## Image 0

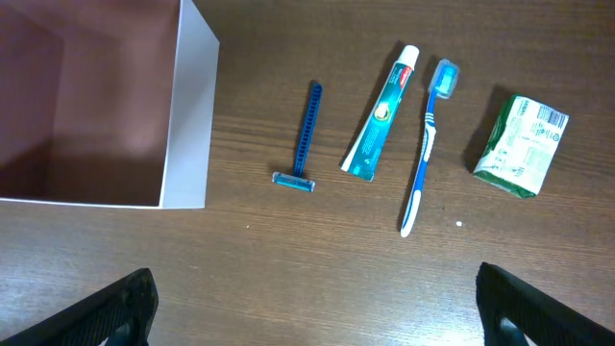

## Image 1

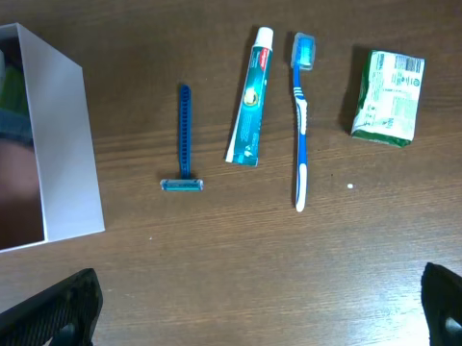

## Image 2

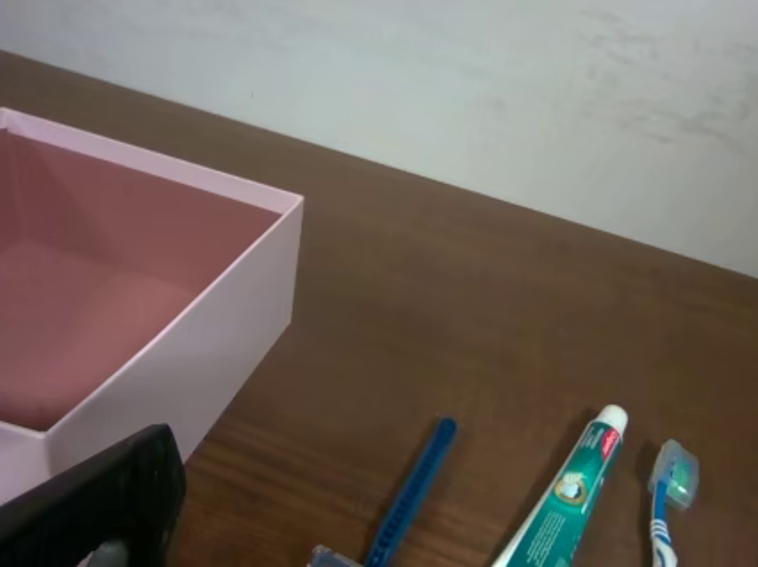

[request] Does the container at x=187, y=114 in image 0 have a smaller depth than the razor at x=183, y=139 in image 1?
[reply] yes
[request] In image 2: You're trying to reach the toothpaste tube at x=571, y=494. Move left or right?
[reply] right
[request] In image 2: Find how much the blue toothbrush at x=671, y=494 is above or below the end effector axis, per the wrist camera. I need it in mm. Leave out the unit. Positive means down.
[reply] 185
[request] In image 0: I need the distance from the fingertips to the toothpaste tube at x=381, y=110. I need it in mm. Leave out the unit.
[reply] 258
